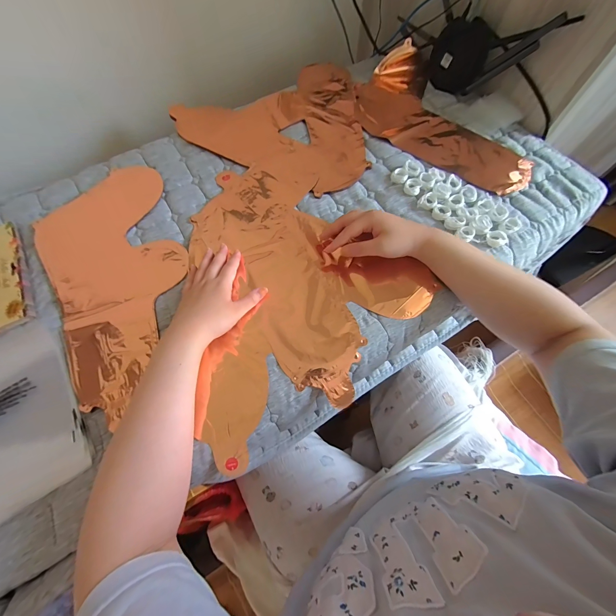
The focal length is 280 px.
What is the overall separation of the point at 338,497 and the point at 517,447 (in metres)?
0.413

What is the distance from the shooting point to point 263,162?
20.72 inches

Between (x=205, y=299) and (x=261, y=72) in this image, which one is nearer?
(x=205, y=299)

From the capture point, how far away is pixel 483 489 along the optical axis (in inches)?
11.54

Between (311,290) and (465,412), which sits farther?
(465,412)

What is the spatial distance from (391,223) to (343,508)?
481 millimetres

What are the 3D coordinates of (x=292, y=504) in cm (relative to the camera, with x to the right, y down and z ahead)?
(-2.6, 33.9, 47.7)

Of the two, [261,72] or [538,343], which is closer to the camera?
[538,343]

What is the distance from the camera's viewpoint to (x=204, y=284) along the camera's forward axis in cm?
38.9

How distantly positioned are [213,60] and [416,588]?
99.0cm

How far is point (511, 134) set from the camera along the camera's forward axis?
0.539 meters

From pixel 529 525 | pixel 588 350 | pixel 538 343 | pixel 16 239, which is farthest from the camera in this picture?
pixel 16 239

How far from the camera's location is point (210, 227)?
47.2cm

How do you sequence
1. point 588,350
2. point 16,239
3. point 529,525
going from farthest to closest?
point 16,239 > point 588,350 > point 529,525

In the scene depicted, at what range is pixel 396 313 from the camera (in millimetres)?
407

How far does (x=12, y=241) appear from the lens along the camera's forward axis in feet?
1.500

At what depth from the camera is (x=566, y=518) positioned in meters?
0.215

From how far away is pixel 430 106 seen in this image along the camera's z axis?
57.5cm

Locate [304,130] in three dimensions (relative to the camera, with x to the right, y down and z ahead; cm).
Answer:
(-0.7, -35.8, 55.6)

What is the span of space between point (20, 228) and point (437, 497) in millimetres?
751

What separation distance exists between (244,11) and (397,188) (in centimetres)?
55.4

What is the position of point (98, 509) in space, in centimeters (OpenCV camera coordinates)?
(-20.4, 19.7, 27.0)

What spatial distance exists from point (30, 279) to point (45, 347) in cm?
13.2
